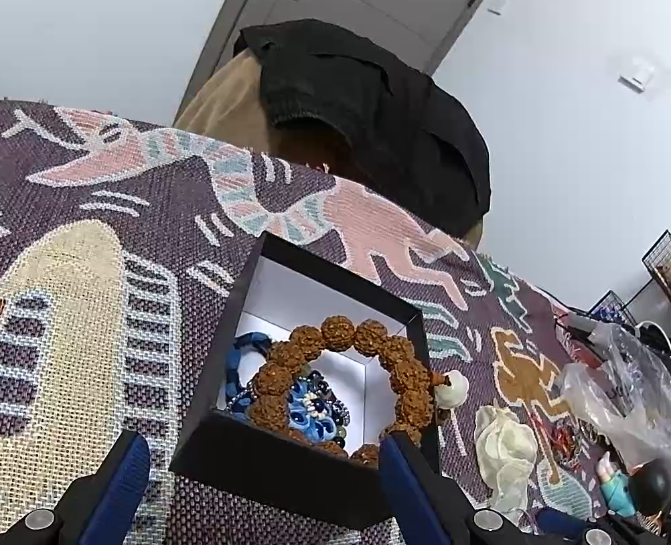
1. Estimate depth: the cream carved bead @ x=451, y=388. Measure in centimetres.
19cm.
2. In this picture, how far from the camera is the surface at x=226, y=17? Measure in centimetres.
126cm.
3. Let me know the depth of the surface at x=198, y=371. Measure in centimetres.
20cm.
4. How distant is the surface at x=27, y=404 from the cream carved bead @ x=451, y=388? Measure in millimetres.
199mm.
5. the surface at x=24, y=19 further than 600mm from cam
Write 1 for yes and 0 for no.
1
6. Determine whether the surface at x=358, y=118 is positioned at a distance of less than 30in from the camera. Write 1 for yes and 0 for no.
1
